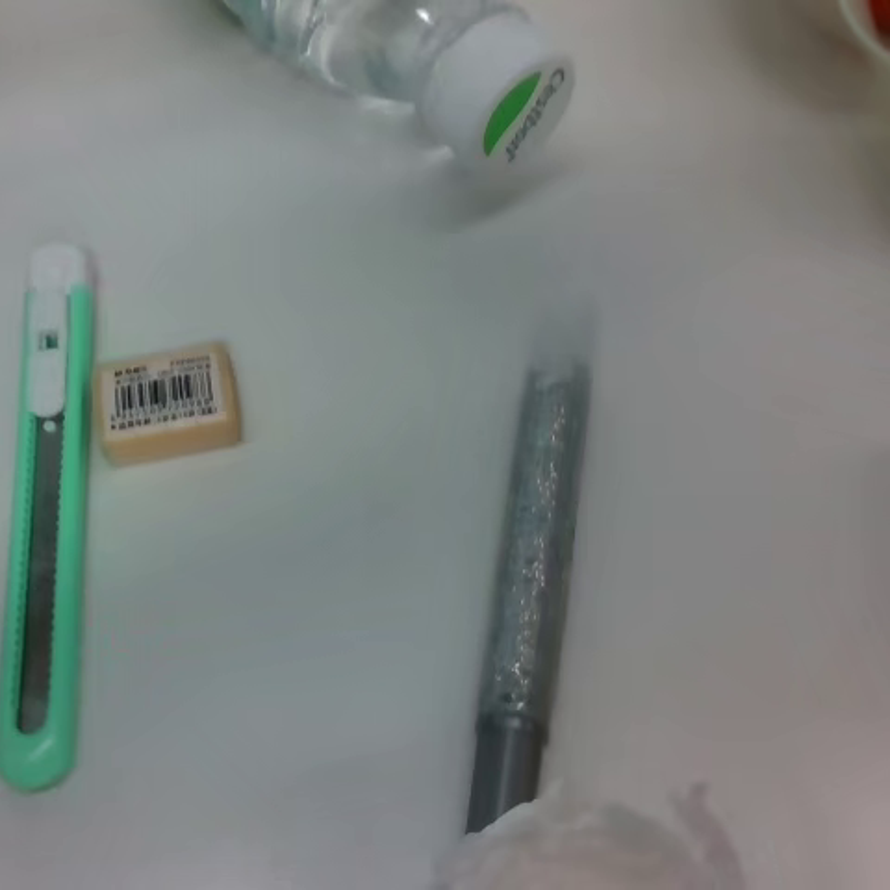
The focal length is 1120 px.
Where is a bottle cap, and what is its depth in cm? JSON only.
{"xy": [495, 93], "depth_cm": 24.6}
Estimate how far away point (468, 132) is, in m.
0.252
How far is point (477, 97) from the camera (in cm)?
24.8
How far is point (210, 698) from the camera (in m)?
0.231
